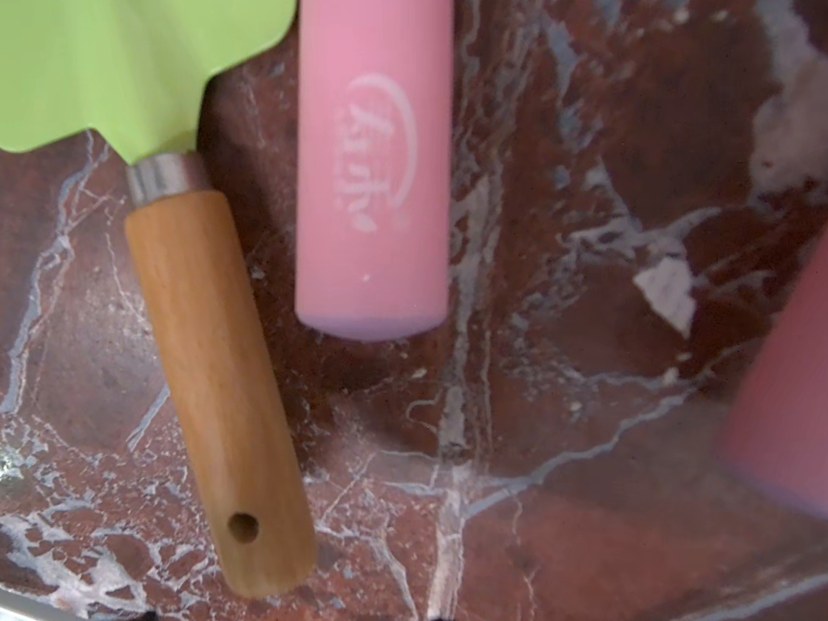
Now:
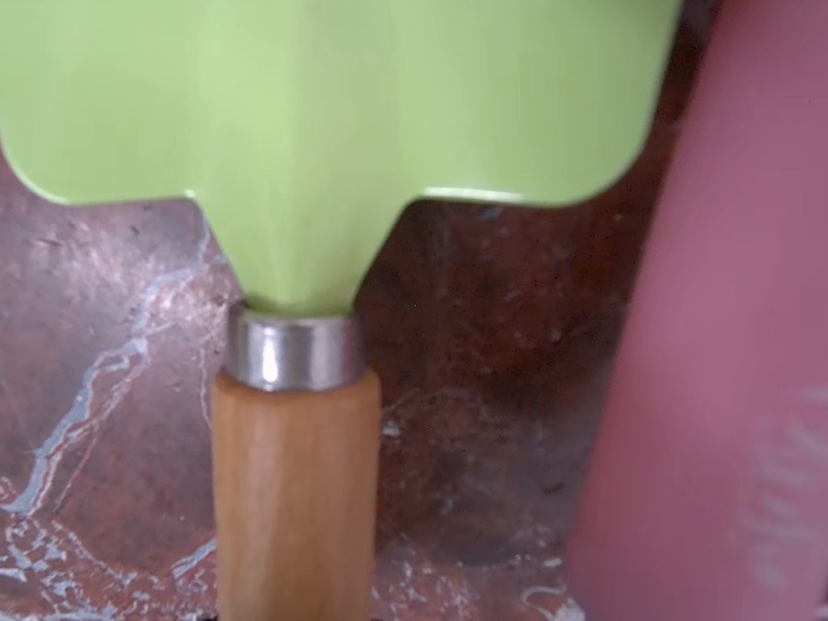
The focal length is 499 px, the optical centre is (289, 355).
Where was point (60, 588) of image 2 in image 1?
[49, 480]
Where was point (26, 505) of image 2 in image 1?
[12, 404]
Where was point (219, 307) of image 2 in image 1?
[112, 195]
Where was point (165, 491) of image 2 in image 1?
[107, 368]
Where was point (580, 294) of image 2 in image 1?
hidden
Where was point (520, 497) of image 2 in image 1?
hidden
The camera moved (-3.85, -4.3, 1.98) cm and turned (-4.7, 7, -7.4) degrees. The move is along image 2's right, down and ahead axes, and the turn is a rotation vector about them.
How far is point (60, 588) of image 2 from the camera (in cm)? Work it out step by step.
Same point in image 1: (49, 480)
Lens distortion: small, but non-square pixels can throw off triangulation
Estimated depth: about 12.8 cm
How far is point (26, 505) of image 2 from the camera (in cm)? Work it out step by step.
Same point in image 1: (12, 404)
Lens distortion: small, but non-square pixels can throw off triangulation
Estimated depth: about 11.8 cm
